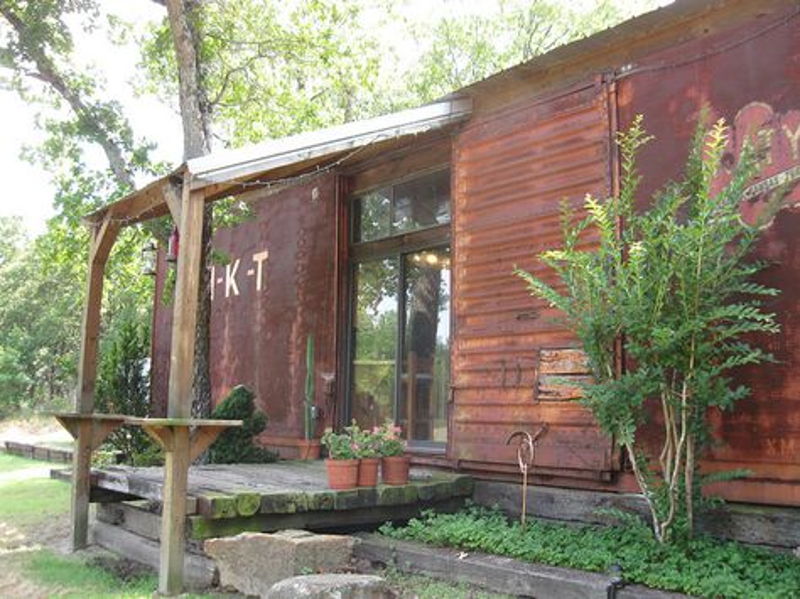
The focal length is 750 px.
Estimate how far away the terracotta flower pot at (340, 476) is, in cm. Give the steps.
Edges: (326, 474), (358, 474)
Physical size ≈ 24.4 cm
Apparent size = 358 - 326 = 32 px
Depth = focal length * physical size / apparent size = 750 * 24.4 / 32 = 571.9 cm
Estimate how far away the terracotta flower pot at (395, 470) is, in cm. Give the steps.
Edges: (395, 455), (395, 485)
Physical size ≈ 23.7 cm
Apparent size = 485 - 455 = 30 px
Depth = focal length * physical size / apparent size = 750 * 23.7 / 30 = 592.5 cm
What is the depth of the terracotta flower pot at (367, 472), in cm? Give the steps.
Edges: (368, 457), (368, 487)
Physical size ≈ 22.9 cm
Apparent size = 487 - 457 = 30 px
Depth = focal length * physical size / apparent size = 750 * 22.9 / 30 = 572.5 cm
